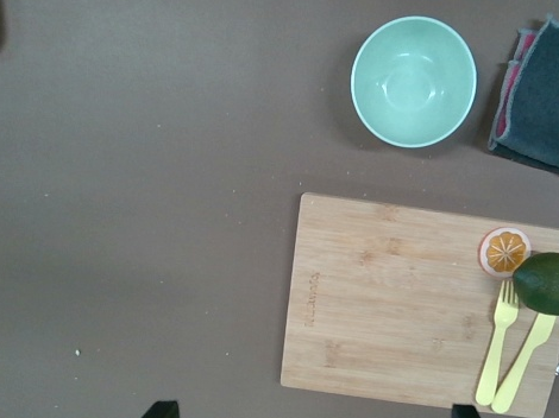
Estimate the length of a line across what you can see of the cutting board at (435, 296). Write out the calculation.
True span: about 23.7 cm
Opposite edges: (421, 404), (447, 214)
Span in the image = sqrt((447 - 421)^2 + (404 - 214)^2) = 192 px
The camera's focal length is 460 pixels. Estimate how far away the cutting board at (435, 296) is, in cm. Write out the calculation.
Distance from the camera = focal length * true span / span in the image = 460 * 23.7 / 192 = 56.8 cm
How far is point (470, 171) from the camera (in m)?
0.511
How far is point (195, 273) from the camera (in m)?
0.546
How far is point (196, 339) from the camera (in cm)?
56.6
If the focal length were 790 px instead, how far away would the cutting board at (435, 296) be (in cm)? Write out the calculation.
Distance from the camera = focal length * true span / span in the image = 790 * 23.7 / 192 = 97.5 cm
